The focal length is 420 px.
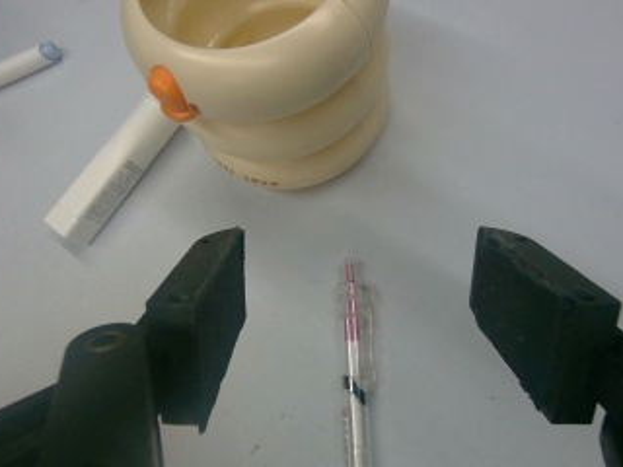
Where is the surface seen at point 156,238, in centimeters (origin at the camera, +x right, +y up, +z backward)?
(-8.4, -0.3, -23.1)

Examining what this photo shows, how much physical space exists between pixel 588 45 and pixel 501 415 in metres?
0.195

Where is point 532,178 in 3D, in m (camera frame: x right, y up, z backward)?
(0.109, 0.027, -0.205)

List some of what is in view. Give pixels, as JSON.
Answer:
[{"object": "clear pen", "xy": [355, 374]}]

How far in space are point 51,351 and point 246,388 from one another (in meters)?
0.108

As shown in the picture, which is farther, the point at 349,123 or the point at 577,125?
the point at 577,125

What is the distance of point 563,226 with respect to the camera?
0.196 meters

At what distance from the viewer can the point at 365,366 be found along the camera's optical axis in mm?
194

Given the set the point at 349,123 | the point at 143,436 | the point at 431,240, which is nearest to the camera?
the point at 143,436

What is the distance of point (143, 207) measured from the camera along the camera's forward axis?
23.8cm

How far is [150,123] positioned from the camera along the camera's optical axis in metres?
0.227

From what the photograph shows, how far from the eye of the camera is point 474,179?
0.690 feet

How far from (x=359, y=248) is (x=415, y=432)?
87mm

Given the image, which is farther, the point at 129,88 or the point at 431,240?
the point at 129,88

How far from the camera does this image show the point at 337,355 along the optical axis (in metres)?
0.197

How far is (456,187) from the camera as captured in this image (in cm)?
21.1

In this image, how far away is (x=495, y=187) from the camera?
8.16 inches

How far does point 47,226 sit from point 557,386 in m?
0.263
